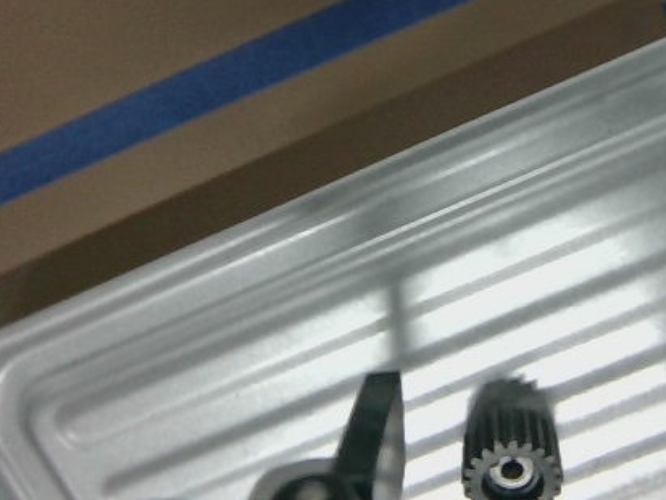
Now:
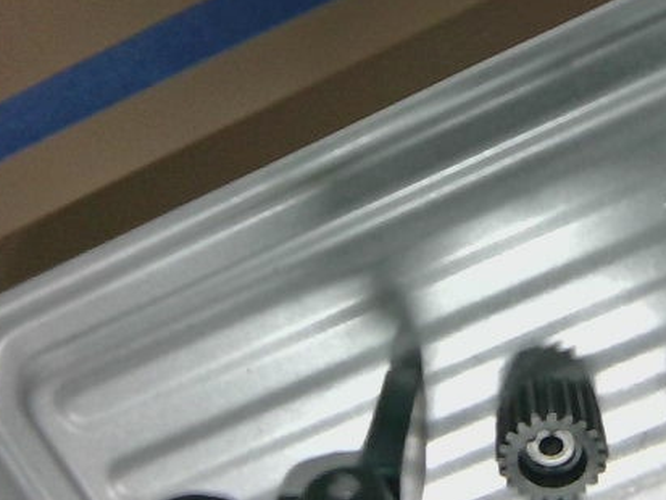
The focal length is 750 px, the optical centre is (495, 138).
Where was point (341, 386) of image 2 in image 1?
[321, 412]
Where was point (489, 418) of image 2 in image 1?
[457, 443]
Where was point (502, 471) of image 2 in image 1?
[467, 493]
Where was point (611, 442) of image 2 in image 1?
[567, 468]
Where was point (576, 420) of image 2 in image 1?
[535, 447]
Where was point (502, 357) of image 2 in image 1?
[471, 387]
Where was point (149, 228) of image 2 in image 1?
[150, 264]
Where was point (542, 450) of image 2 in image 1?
[504, 474]
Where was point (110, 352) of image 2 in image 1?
[109, 377]
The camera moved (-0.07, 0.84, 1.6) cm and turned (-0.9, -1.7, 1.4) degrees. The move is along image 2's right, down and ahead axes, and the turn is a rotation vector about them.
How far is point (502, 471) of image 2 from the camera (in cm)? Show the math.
Same point in image 1: (467, 493)
Lens distortion: small
With the camera's turn undone = (467, 493) rotated by (0.9, 1.7, -1.4) degrees = (498, 479)
Disparity in y = 479 − 471 = 8 px, too small to triangulate
Depth by eye ≈ 11.1 cm
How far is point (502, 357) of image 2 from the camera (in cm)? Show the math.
Same point in image 1: (471, 387)
Lens distortion: small
With the camera's turn undone = (471, 387) rotated by (0.9, 1.7, -1.4) degrees = (499, 374)
Disparity in y = 374 − 357 = 17 px
Pixels from centre = 374 − 138 = 236 px
Depth = (focal length × move down − pixels from centre × move ahead) ÷ disparity = (750 × 0.84 − 236 × 1.6) ÷ 17 = (630 − 377.6) ÷ 17 = 252.4 ÷ 17 = 14.8 cm
